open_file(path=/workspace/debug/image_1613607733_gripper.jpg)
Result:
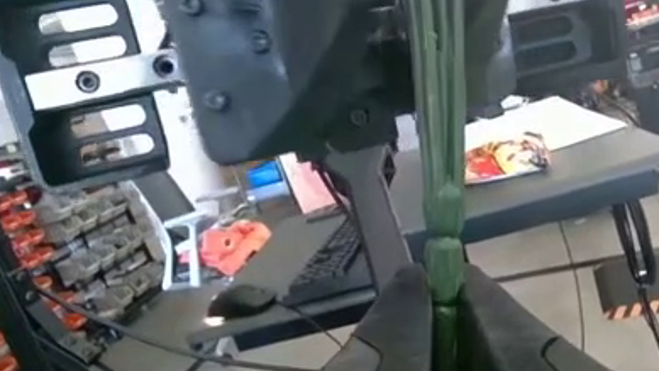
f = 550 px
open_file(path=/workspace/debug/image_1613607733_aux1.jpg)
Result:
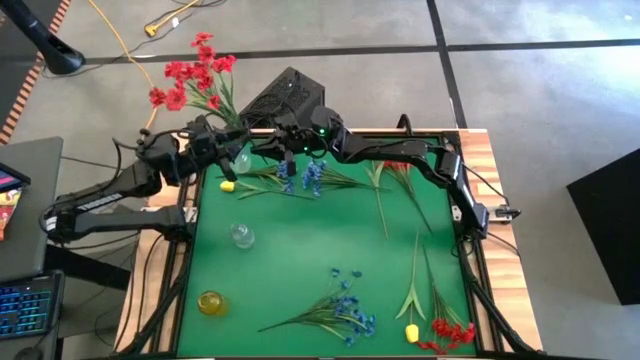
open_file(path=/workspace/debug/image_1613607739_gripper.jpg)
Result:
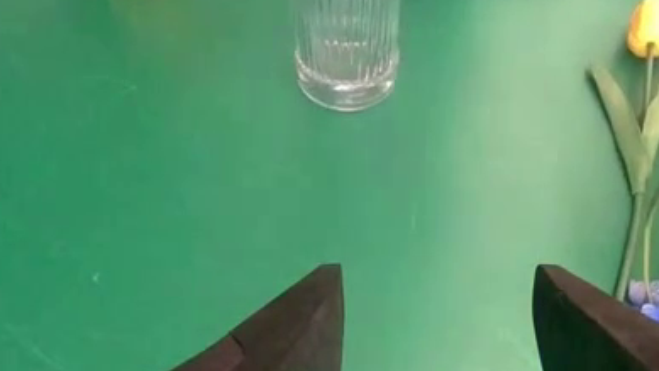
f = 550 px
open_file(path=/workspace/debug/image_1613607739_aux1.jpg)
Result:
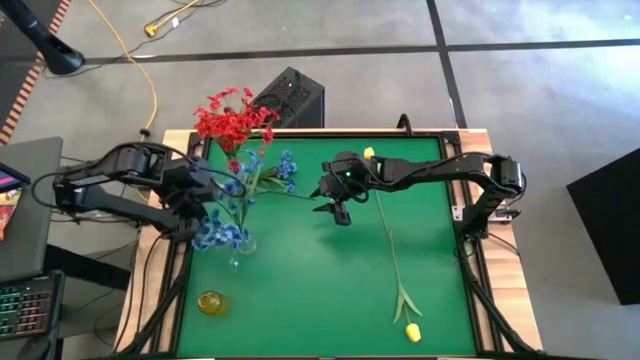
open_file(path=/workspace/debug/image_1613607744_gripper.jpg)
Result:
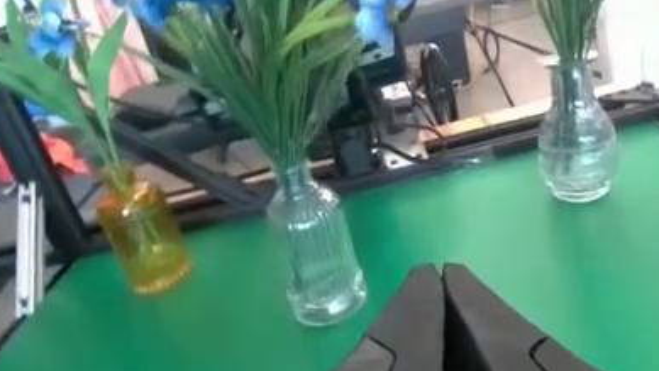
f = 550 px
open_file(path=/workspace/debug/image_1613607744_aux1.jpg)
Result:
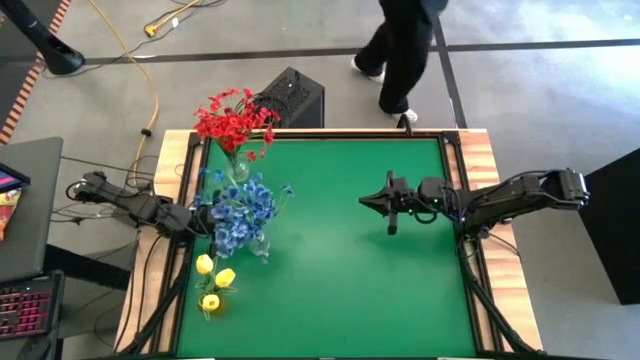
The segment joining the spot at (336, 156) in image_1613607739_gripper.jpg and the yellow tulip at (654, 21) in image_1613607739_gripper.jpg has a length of 0.236 m.
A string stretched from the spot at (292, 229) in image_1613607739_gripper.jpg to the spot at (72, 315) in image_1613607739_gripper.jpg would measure 0.117 m.
